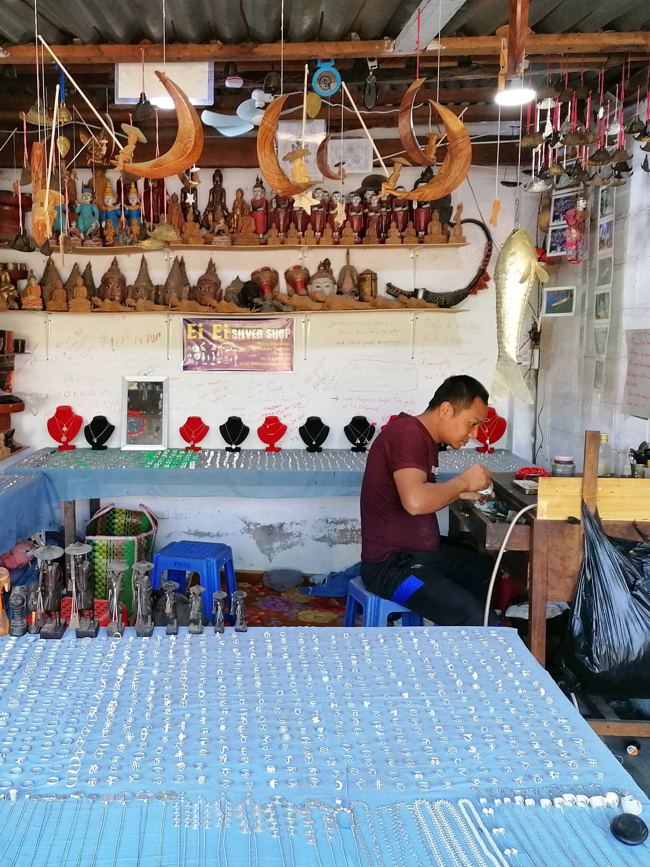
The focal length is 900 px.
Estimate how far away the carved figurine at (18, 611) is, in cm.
217.6
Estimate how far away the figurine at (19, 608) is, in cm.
217.6
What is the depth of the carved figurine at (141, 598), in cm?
216.6
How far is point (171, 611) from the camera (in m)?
2.060
